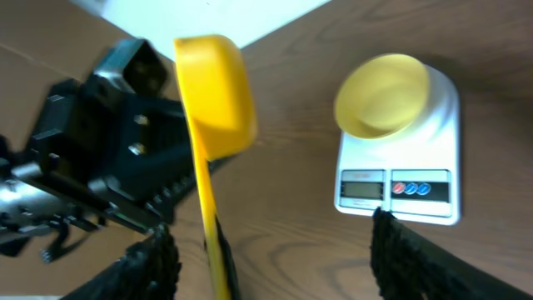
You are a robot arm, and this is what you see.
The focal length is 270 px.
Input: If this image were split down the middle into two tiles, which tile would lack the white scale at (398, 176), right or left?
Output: left
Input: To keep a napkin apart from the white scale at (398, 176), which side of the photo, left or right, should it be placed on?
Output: left
